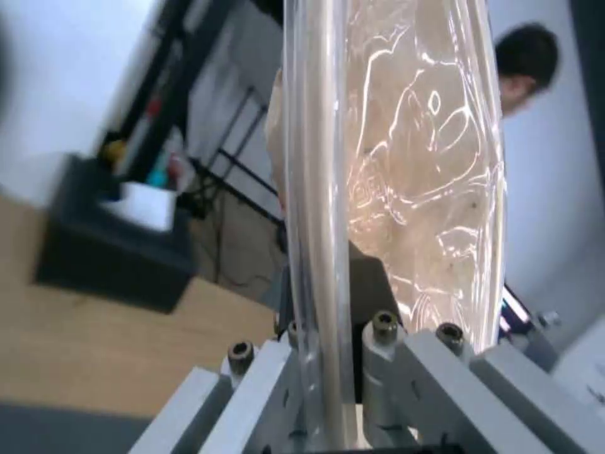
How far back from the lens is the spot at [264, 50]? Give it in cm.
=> 144.5 cm.
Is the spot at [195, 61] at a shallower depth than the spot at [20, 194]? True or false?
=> False.
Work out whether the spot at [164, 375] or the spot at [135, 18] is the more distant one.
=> The spot at [164, 375].
